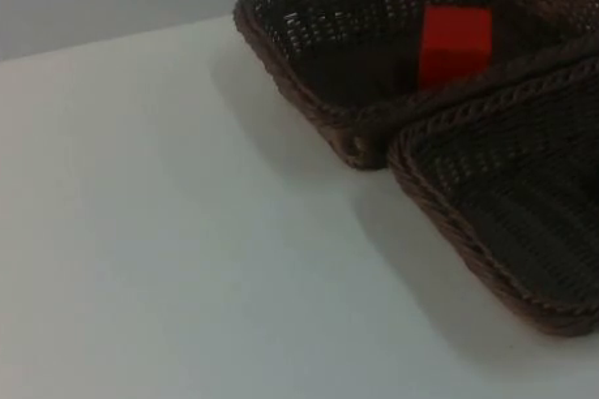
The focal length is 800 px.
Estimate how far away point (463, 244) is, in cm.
45.8
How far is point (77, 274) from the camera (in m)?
0.540
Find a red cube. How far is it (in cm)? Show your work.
Pixel: (457, 33)
Edges: (422, 47), (491, 47)
Apparent size = 491 - 422 = 69 px
Physical size: about 5.0 cm
Distance from the camera = focal length * physical size / apparent size = 800 * 5.0 / 69 = 58.0 cm
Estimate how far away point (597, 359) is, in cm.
47.9
